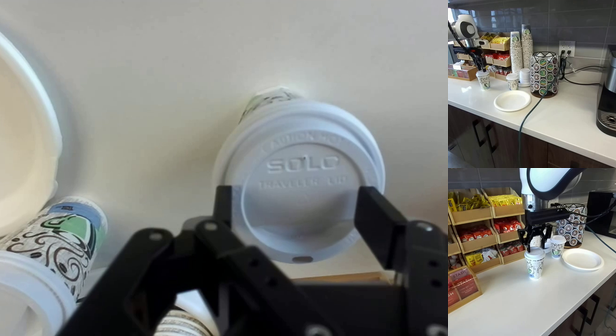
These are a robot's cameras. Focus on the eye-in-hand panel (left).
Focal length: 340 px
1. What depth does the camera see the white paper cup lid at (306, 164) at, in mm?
approximately 162 mm
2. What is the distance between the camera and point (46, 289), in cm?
approximately 23.5 cm
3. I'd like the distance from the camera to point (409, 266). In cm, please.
approximately 9.2 cm
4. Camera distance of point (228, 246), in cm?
approximately 10.9 cm
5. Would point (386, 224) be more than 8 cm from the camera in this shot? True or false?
true
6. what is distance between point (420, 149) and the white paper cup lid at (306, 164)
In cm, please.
approximately 19.7 cm
